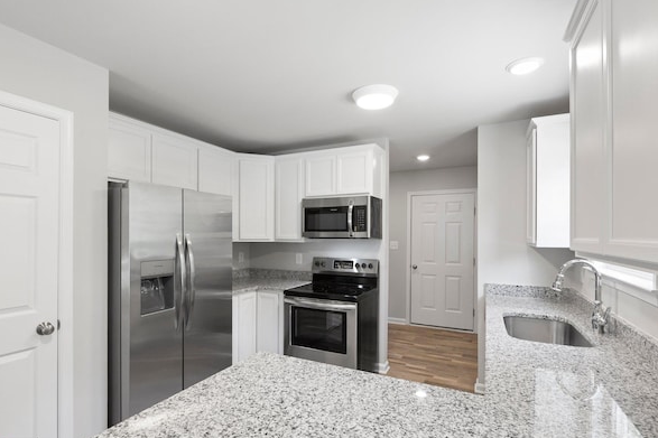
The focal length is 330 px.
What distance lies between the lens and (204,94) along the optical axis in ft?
7.72

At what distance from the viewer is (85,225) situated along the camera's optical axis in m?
1.84

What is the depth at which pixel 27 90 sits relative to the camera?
162 centimetres

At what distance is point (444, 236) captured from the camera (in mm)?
4947

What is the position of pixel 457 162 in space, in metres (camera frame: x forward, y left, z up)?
(4.62, -1.76, 0.77)

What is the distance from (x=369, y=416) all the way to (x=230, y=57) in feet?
6.09

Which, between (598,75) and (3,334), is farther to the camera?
(3,334)

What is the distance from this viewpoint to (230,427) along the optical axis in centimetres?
81

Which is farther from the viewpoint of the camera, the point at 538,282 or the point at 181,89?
the point at 538,282

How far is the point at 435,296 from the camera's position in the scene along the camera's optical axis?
16.3 feet

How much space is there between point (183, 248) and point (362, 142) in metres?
2.16

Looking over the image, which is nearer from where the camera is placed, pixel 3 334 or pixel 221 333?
pixel 3 334

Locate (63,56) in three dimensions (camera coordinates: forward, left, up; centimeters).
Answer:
(178, 145, 88)

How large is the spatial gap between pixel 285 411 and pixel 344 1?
154 centimetres

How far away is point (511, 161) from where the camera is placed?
2871 millimetres

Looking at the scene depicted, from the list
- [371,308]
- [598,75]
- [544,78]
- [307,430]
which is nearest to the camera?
[307,430]

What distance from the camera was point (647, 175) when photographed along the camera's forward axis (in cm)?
71

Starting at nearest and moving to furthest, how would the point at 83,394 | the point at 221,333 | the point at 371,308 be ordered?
the point at 83,394, the point at 221,333, the point at 371,308

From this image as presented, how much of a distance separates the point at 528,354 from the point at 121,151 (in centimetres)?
271

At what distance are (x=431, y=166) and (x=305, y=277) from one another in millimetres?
2492

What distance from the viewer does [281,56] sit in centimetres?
185

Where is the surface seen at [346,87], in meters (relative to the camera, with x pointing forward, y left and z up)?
(2.27, -0.12, 0.89)

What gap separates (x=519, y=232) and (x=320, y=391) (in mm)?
2464
